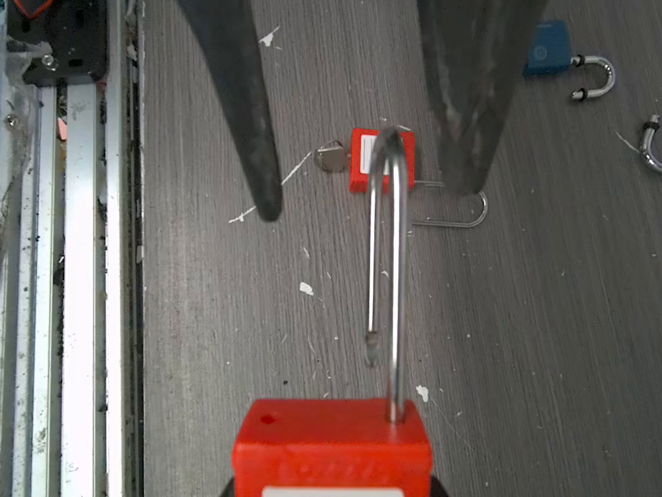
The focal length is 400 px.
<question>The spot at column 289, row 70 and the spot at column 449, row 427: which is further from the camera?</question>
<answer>The spot at column 289, row 70.</answer>
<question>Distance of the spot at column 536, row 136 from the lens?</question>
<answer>0.309 m.</answer>
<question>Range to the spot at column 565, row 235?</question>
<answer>0.292 m.</answer>
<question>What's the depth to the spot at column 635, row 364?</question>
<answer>0.273 m.</answer>
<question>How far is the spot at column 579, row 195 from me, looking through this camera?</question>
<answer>0.299 m.</answer>
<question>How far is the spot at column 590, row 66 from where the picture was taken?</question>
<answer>0.323 m.</answer>
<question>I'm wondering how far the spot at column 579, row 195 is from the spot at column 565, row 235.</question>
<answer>0.033 m.</answer>
